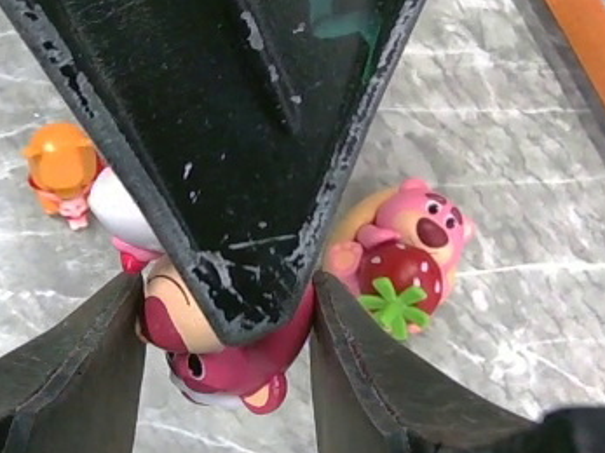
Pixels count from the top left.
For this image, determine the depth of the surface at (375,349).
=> Around 100mm.
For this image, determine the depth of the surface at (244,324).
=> Around 106mm.
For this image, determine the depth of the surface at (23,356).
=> Around 93mm.
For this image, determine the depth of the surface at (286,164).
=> Around 97mm.
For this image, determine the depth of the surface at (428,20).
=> Around 324mm.
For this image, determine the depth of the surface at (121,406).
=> Around 114mm.
